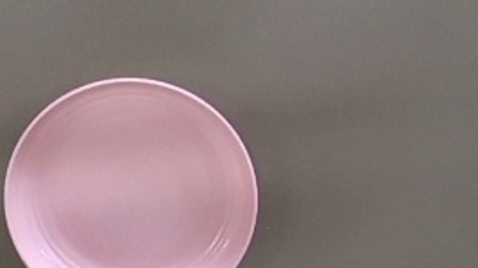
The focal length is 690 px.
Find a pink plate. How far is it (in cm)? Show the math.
Position in the image: (132, 180)
Edge pixels: (6, 198), (256, 198)
Size in the image = 256 - 6 = 250 px
Real size: about 19.7 cm
Distance from the camera = focal length * real size / size in the image = 690 * 19.7 / 250 = 54.4 cm
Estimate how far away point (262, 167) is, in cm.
55.8
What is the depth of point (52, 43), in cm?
53.7
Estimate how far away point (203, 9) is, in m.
0.531
